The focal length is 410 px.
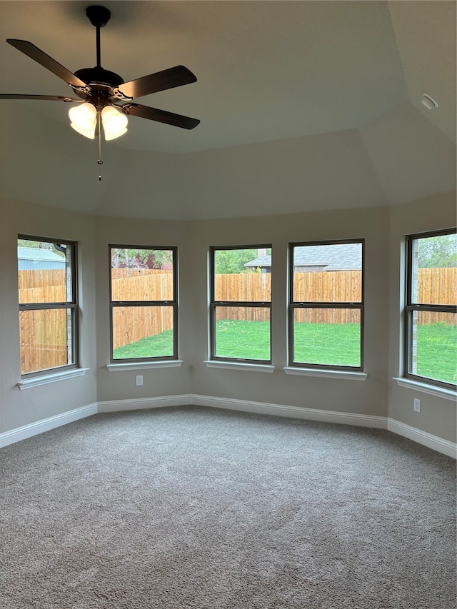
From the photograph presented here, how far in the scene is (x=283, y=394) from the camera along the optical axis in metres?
4.88

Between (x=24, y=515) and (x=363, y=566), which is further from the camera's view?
(x=24, y=515)

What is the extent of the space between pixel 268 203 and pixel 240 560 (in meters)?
3.58

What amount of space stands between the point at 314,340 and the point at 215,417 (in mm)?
1475

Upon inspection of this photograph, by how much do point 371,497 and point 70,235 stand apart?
392 centimetres

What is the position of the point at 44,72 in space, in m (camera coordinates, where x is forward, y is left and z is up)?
(2.92, 1.32, 1.66)

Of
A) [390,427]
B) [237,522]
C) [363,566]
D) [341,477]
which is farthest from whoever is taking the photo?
[390,427]

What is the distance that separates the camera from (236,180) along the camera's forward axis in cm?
462

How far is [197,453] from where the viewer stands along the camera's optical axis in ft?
12.3

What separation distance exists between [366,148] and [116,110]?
2.55 meters

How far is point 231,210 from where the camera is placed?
4.93 m

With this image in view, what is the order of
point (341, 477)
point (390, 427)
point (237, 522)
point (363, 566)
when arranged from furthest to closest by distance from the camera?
point (390, 427), point (341, 477), point (237, 522), point (363, 566)

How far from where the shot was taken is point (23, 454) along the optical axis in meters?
3.74

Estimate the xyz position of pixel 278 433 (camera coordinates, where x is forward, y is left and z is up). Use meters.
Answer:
(4.26, -0.52, -1.35)

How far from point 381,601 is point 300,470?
56.4 inches

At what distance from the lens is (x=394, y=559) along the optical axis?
2299 millimetres

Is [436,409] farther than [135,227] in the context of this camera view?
No

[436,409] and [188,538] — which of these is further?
[436,409]

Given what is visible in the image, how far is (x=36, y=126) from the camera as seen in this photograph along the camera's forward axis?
360 cm

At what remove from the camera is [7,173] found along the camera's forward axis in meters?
3.78

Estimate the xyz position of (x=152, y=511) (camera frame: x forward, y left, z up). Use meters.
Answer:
(2.78, 0.52, -1.41)

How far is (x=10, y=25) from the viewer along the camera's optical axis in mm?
2391

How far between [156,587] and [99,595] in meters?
0.28
